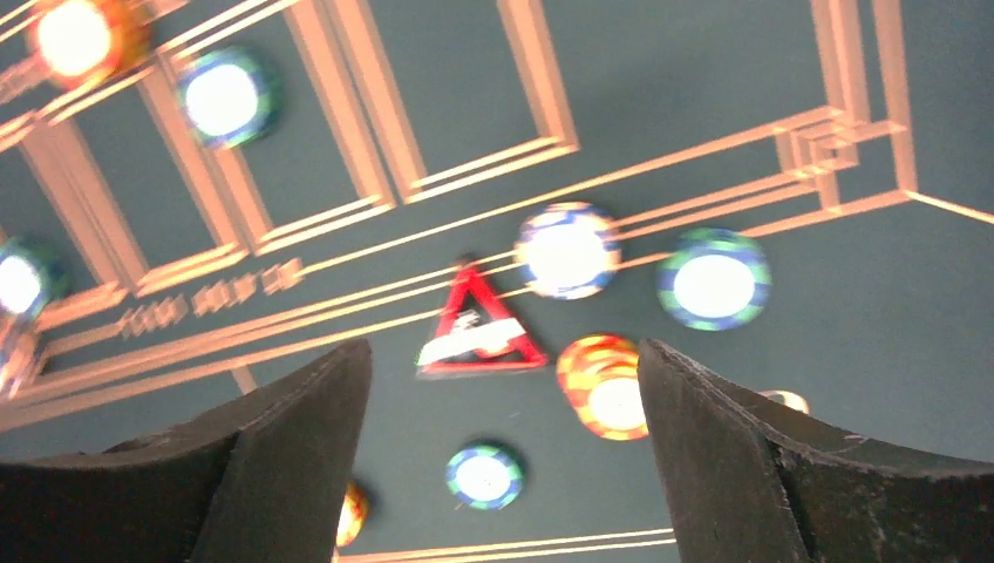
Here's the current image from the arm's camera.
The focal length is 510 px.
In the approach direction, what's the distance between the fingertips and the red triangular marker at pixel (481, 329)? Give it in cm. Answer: ~7.4cm
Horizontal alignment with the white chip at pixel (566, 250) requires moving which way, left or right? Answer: right
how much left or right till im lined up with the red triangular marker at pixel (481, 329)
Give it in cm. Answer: left: 1.0cm
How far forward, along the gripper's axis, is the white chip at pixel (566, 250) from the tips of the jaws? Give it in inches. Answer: ~3.2in
